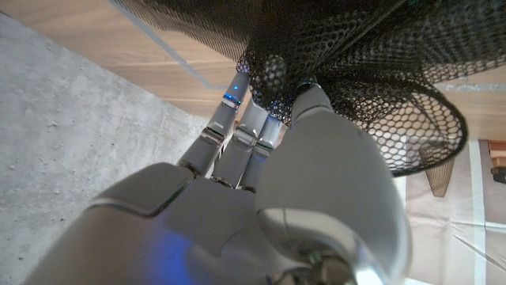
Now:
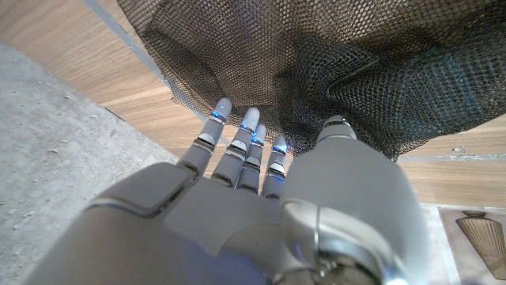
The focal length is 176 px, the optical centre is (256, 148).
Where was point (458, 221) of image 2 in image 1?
[420, 150]
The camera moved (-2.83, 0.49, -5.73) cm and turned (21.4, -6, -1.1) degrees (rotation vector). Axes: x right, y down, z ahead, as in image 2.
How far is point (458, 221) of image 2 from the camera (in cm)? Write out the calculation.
Match in image 1: (420, 150)
Lens distortion: small, but non-square pixels can throw off triangulation
Depth ≈ 44.7 cm
